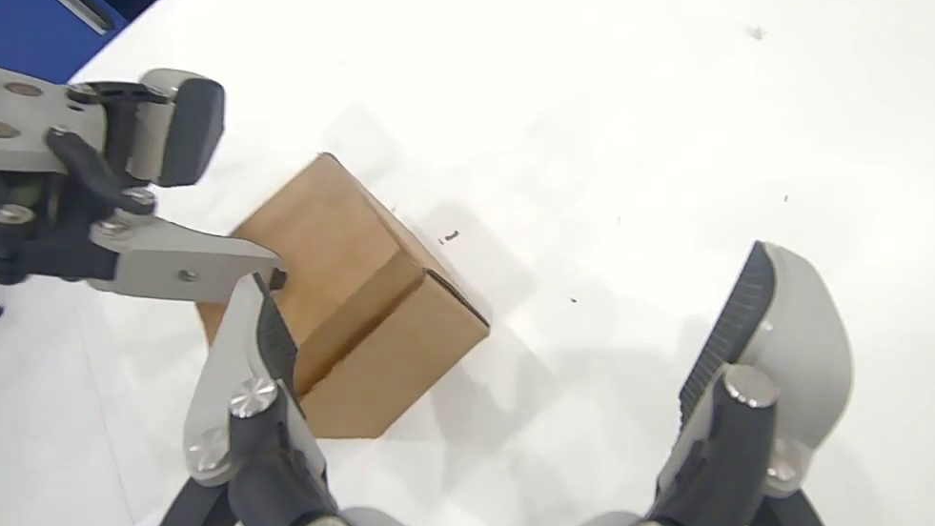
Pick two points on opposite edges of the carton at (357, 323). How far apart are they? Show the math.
Physical span ≈ 11.0 cm
Opposite edges: (253, 213), (423, 393)
Span in pixels = √((423 - 253)² + (393 - 213)²) = 248 px
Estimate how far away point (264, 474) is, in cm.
6.8
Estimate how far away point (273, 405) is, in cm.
7.9
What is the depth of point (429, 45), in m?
0.326
